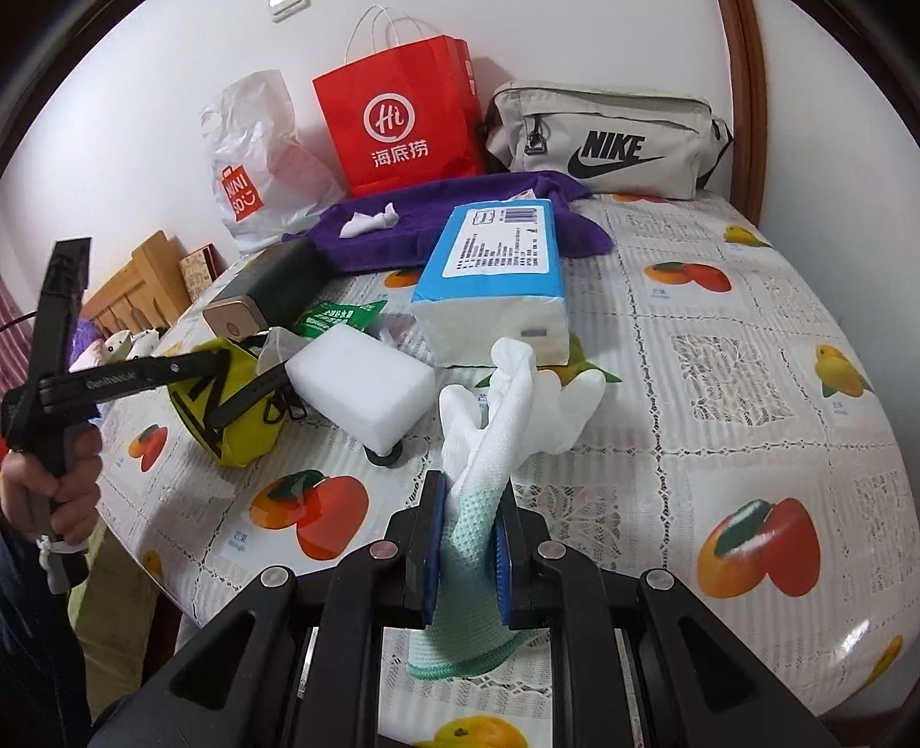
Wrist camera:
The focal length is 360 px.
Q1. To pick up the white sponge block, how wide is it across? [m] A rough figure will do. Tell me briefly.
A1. Roughly 0.05 meters.

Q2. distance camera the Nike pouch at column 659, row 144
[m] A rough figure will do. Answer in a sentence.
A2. It's roughly 0.35 meters from the lens.

